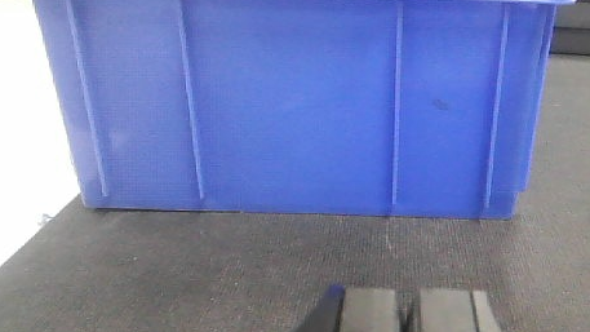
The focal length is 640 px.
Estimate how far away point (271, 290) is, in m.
0.374
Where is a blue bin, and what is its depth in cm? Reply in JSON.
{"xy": [292, 94], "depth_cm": 42.1}
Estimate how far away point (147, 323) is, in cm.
34.3
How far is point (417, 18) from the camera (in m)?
0.399
